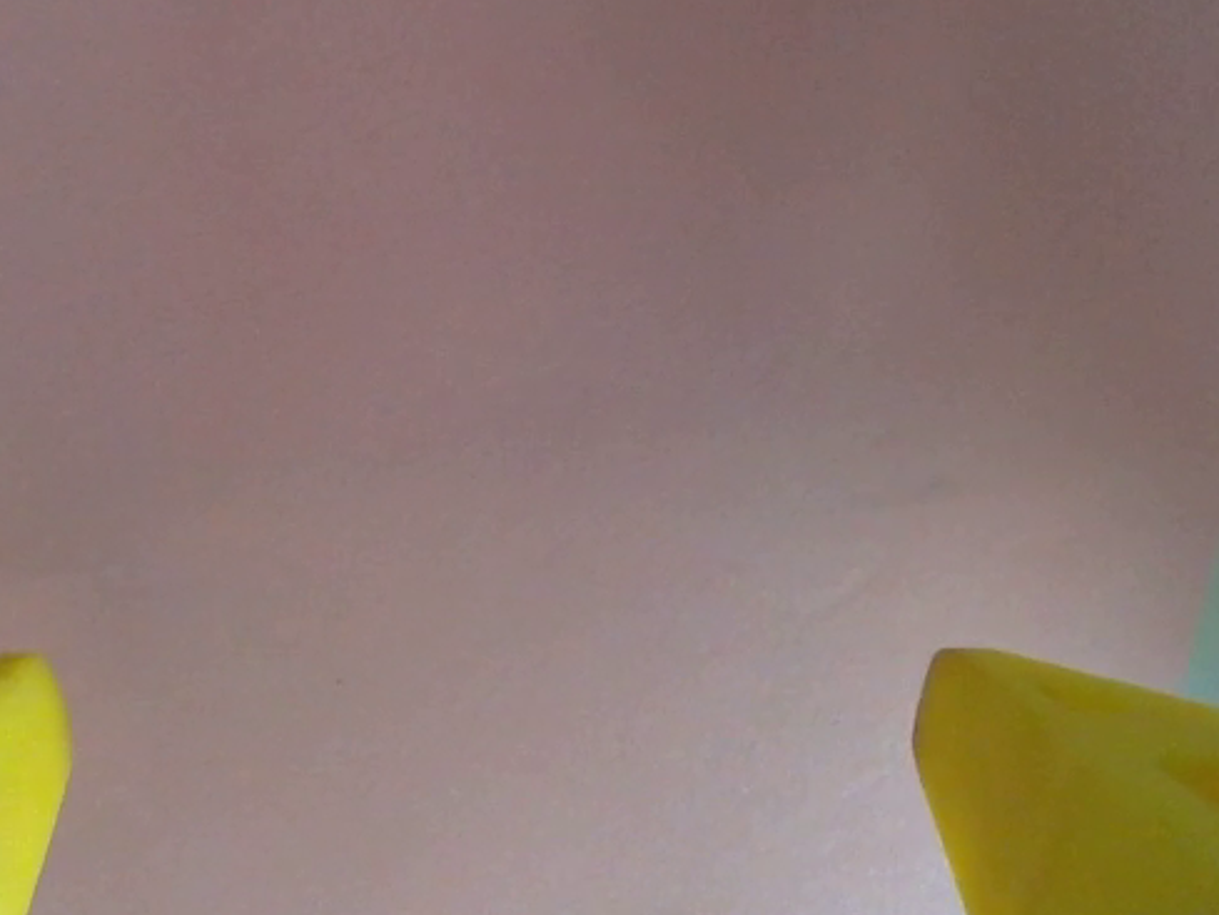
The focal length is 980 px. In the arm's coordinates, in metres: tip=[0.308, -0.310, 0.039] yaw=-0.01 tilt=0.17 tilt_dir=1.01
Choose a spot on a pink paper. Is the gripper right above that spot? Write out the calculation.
Pink paper: at (472, 292)
Spot straight below the gripper: (472, 590)
Error right in the image ≈ 0.001 m
Error up in the image ≈ 0.036 m
Image right, in the arm's axes = (cos(yaw), sin(yaw)) = (cos(-0.01), sin(-0.01)) = (1.000, -0.010)
Image up, in the arm's axes = (-sin(yaw), cos(yaw)) = (0.010, 1.000)
Move = error right · image right + error up · image up = 0.001 · (1.000, -0.010) + 0.036 · (0.010, 1.000) = (0.001, 0.036) m
Target = tip + move = (0.308, -0.310) + (0.001, 0.036) = (0.309, -0.274) m
Distance to move = √(0.001² + 0.036²) = 0.036 m
Lined up (within 0.02 m)? 0.036 ≥ 0.02, so no
